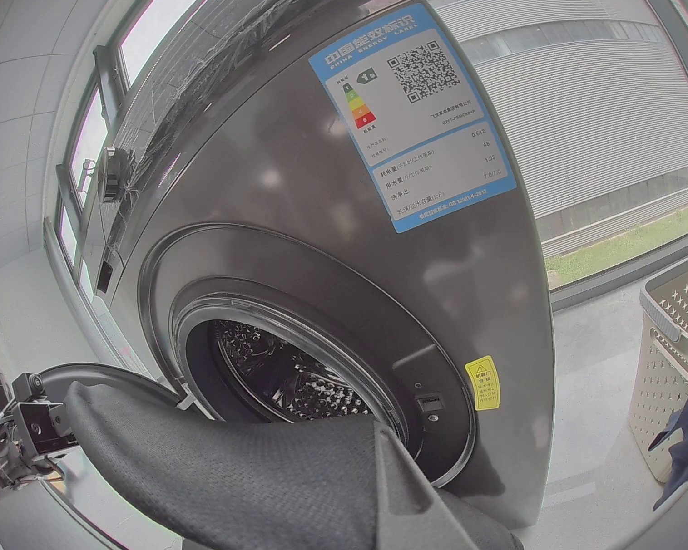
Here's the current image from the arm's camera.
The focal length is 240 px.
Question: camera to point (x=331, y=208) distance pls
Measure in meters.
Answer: 0.125 meters

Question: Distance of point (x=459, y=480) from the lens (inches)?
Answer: 7.2 inches

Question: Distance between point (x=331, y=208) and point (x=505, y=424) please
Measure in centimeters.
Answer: 20.6 centimeters

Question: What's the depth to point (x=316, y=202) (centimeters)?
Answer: 12.7 centimeters

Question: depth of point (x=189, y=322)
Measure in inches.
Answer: 9.1 inches

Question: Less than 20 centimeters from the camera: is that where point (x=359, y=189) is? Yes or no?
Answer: yes

